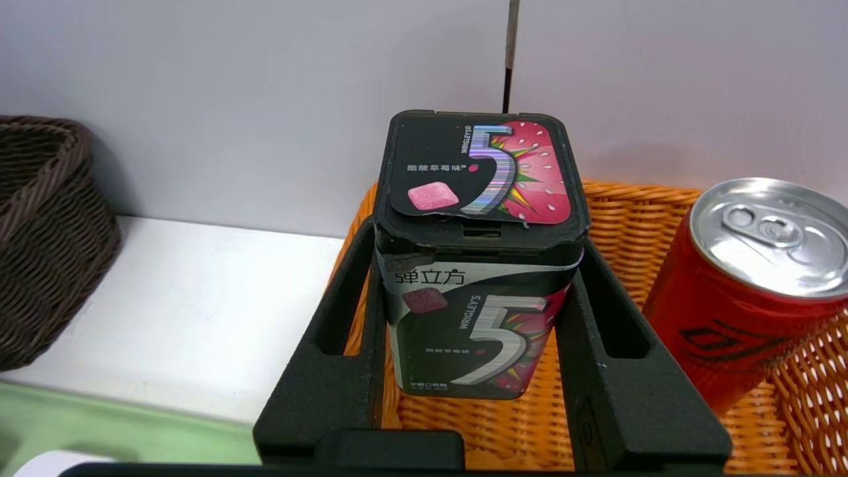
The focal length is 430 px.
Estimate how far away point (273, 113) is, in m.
0.285
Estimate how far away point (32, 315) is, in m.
0.296
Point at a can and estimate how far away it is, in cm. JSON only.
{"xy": [749, 285], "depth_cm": 13.9}
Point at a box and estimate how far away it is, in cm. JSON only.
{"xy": [477, 265], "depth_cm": 9.1}
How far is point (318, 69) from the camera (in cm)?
25.3
